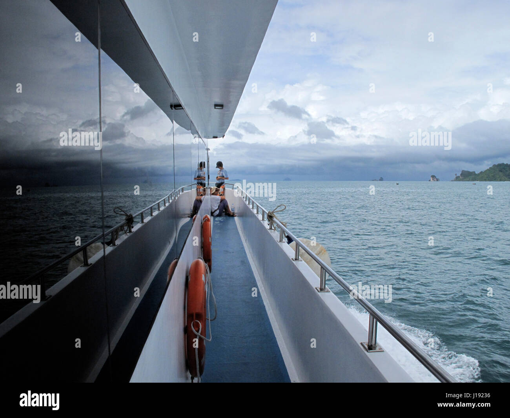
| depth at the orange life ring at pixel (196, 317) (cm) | 222.4 |
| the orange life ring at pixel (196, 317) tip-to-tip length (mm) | 700 |
